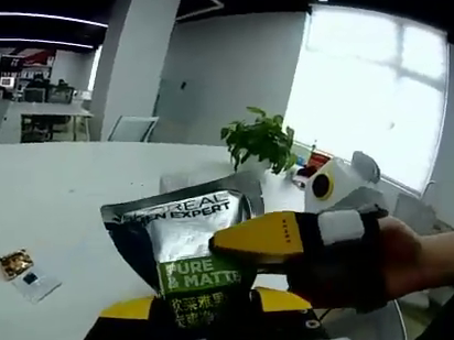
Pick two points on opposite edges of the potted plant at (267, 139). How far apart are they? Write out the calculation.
Real size ≈ 36.3 cm
Edges: (221, 136), (293, 142)
Size in pixels = sqrt((293 - 221)^2 + (142 - 136)^2) = 72 px
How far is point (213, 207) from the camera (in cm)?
14.6
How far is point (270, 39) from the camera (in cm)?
245.7
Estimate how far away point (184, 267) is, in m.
0.114
